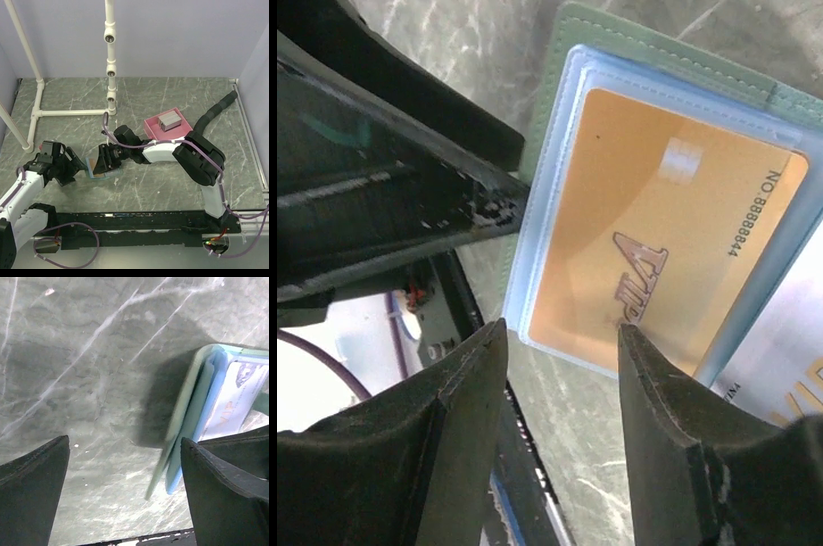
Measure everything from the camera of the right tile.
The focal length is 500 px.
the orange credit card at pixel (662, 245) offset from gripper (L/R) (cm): right 3
